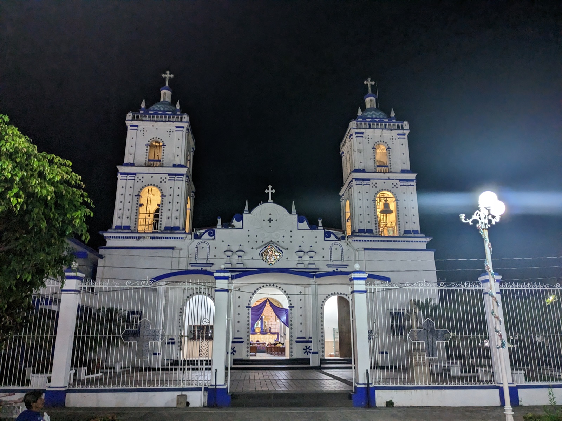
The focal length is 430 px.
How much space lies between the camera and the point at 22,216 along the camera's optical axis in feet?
22.4

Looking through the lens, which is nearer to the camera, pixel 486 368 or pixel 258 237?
pixel 486 368

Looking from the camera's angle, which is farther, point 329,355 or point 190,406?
point 329,355

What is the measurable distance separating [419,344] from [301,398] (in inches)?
134

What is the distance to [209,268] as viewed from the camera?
773 inches

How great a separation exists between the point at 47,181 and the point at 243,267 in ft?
44.3

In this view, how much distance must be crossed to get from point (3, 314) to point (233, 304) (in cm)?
1188

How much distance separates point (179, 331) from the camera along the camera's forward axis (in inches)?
645

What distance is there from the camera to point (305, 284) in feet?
60.7

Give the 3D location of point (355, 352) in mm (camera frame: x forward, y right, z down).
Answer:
(10344, 1787, 3410)

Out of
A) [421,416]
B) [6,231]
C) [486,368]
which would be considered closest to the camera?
[6,231]

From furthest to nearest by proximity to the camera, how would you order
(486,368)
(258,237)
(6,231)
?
(258,237)
(486,368)
(6,231)

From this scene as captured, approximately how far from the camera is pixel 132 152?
69.7 ft

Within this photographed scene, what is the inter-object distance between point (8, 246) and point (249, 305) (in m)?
12.9

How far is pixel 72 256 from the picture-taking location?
7871mm

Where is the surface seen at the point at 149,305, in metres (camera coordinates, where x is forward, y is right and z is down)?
(18.00, -5.47, 3.94)

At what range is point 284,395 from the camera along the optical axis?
10258 mm

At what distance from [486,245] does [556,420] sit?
3.09m

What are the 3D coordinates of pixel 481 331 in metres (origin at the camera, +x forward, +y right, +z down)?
(12.91, 5.98, 3.63)

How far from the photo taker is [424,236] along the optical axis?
67.0ft

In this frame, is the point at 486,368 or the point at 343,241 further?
the point at 343,241

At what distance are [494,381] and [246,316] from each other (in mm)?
10769

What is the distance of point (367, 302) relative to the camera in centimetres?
1077
